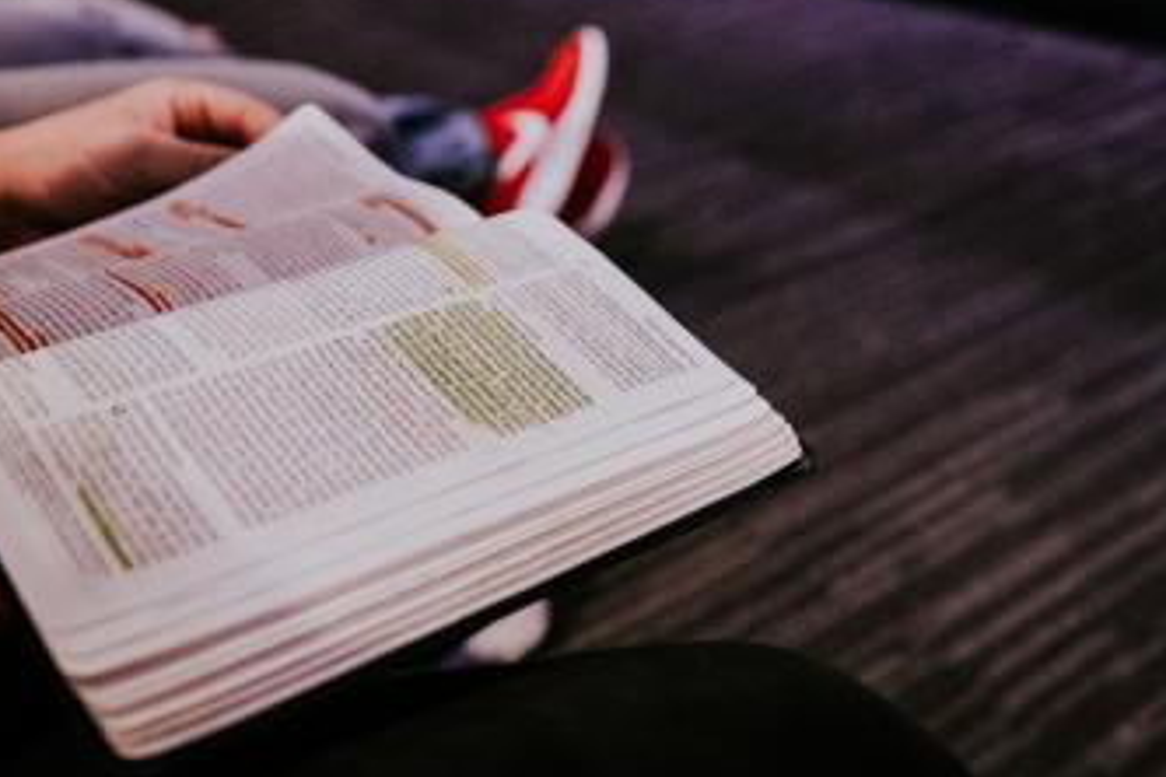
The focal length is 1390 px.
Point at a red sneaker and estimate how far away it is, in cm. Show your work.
Pixel: (547, 127)
Opposite edges: (498, 211), (597, 29)
Span in pixels = √((597 - 498)² + (211 - 29)²) = 207 px
Physical span ≈ 13.9 cm
Depth = focal length · physical span / span in pixels = 1390 · 13.9 / 207 = 93.3 cm
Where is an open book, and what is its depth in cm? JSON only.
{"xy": [288, 425], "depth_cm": 39.4}
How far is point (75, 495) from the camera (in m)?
0.36
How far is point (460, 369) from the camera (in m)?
0.42
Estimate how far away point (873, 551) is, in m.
0.83
